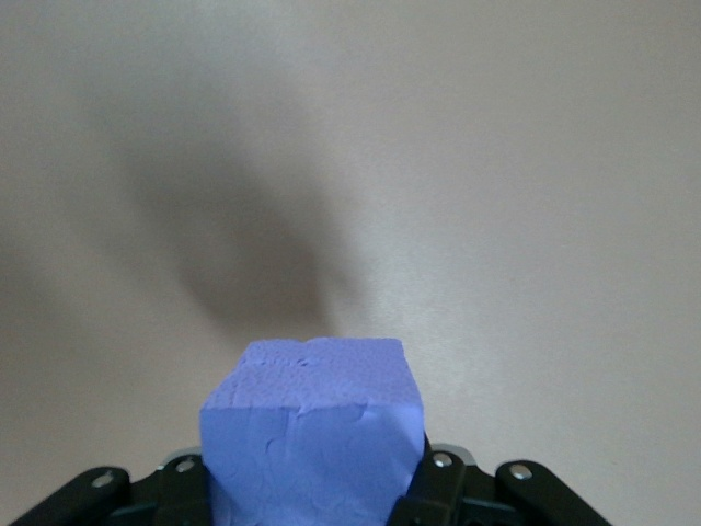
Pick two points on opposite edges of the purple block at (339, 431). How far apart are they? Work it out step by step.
Real span: about 5.8 cm
Edge pixels: (200, 431), (423, 431)
Apparent span = 423 - 200 = 223 px
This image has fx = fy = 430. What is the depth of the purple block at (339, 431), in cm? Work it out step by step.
Depth = focal length * real span / apparent span = 430 * 5.8 / 223 = 11.2 cm
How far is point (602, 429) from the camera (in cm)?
28.5
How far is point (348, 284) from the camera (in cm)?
26.6
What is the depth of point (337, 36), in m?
0.251
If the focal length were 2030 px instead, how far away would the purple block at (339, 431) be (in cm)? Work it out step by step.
Depth = focal length * real span / apparent span = 2030 * 5.8 / 223 = 52.8 cm
